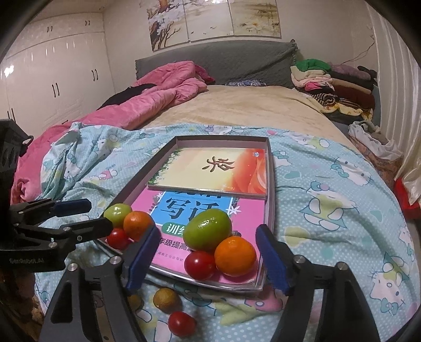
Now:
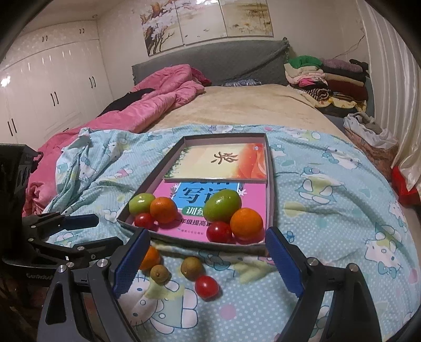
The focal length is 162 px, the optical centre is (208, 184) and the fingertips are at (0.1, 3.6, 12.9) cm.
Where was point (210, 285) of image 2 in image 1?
[184, 324]
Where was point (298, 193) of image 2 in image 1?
[303, 215]
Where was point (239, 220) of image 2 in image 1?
[226, 253]
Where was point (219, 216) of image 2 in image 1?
[202, 245]
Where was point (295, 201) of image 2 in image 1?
[299, 226]
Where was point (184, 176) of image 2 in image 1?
[170, 184]
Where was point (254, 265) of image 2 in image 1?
[240, 308]
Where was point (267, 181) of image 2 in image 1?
[267, 196]
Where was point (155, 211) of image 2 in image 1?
[127, 228]
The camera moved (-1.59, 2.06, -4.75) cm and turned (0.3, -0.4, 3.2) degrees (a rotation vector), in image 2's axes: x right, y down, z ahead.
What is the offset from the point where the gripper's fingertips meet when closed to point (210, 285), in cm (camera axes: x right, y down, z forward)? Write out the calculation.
In image 1: (184, 324)
Lens distortion: too large to triangulate
Depth ≈ 15.2 cm
Right of the camera ≈ 0.2 cm
Down from the camera ≈ 11.1 cm
Offset = (right, down, depth) − fingertips = (0.2, 11.1, 15.2) − (0.1, 3.6, 12.9) = (0.1, 7.5, 2.3) cm
Would the fingertips close on that exact spot? no
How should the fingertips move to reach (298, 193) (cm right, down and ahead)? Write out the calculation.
In image 1: (303, 215)
Lens distortion: too large to triangulate
Depth ≈ 23.2 cm
Right of the camera ≈ 14.4 cm
Down from the camera ≈ 1.4 cm
Offset = (right, down, depth) − fingertips = (14.4, 1.4, 23.2) − (0.1, 3.6, 12.9) = (14.3, -2.2, 10.3) cm
Would the fingertips close on that exact spot? no
